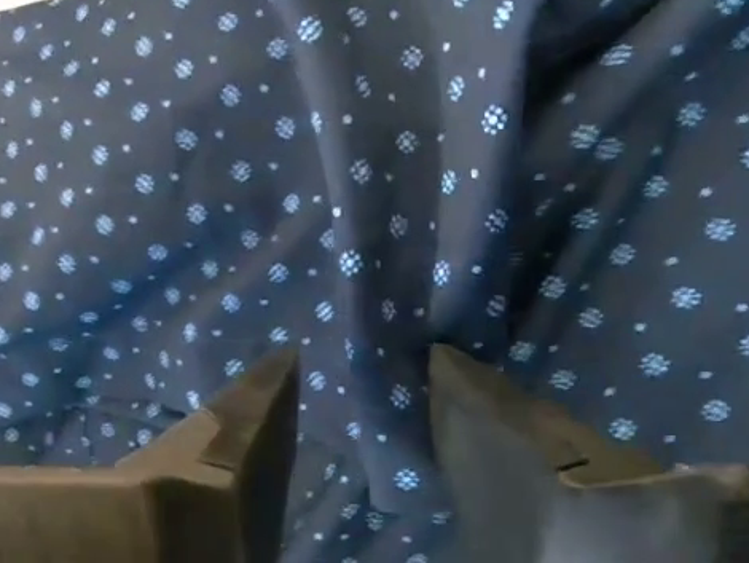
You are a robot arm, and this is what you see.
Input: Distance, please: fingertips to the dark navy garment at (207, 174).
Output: 0.060 meters
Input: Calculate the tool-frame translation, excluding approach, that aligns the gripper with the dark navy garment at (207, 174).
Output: left 0.038 meters, up 0.037 meters
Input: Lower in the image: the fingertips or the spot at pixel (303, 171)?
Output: the fingertips
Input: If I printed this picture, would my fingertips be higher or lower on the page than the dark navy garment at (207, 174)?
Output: lower
